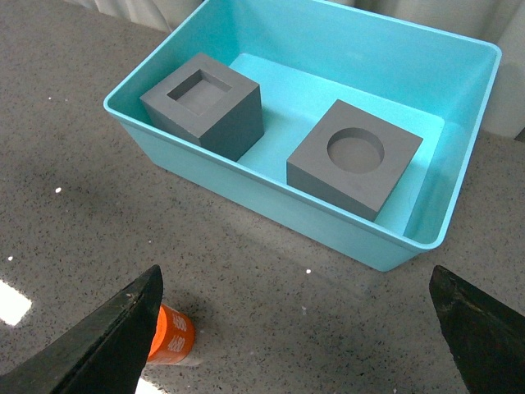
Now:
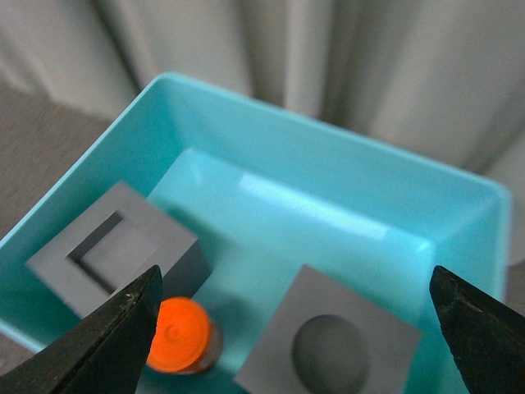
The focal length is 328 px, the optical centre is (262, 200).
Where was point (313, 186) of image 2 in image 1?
[346, 75]
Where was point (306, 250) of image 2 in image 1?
hidden
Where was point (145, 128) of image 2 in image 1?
[215, 22]
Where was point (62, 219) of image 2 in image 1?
[160, 76]
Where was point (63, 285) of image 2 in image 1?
[166, 109]
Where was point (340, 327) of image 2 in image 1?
[362, 139]
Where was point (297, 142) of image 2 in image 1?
[334, 29]
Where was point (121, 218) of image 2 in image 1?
[202, 78]
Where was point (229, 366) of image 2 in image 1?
hidden
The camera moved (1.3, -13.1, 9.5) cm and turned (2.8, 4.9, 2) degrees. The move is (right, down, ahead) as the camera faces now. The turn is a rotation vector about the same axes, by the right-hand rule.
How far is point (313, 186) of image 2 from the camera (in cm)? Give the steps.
Same point in image 1: (346, 75)
Lens distortion: small
Corrected for the turn = (346, 75) rotated by (-2.8, -4.9, -2) degrees = (312, 93)
Shift in y = 93 − 186 = -93 px
Pixels from centre = 93 − 200 = -107 px
Depth = (focal length × move down − pixels from centre × move ahead) / shift = (328 × (-13.1) − (-107) × 9.5) / (-93) = (-4296.8 − (-1016.5)) / (-93) = -3280.3 / (-93) = 35.3 cm
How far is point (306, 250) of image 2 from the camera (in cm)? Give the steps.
Same point in image 1: hidden, so can't triangulate
Depth ≈ 32.5 cm
